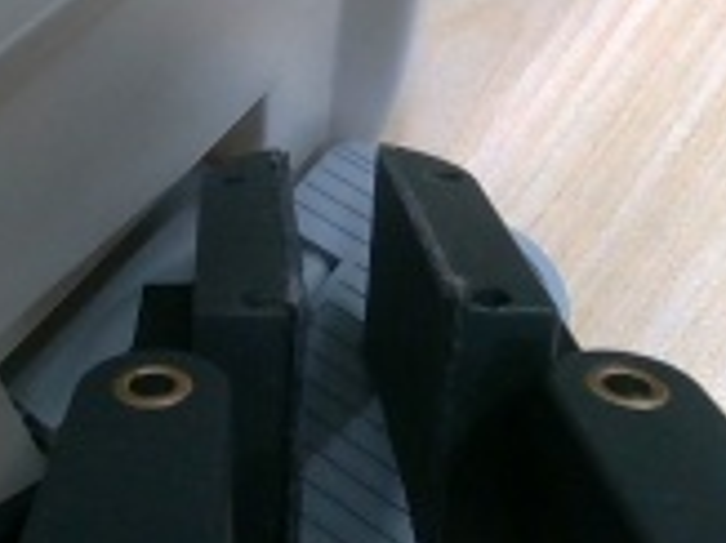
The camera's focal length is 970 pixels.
pixel [216, 51] to the grey ridged foot pedal near [327, 407] dist: 4 cm
the grey ridged foot pedal near [327, 407] camera distance: 10 cm
pixel [175, 264] camera range: 10 cm
distance pixel [701, 171] to pixel [175, 264]: 8 cm
range pixel [180, 46] to pixel [376, 433]: 4 cm
proximity winner pixel [180, 46] vs pixel [425, 46]: pixel [180, 46]
depth of pixel [585, 447]: 6 cm
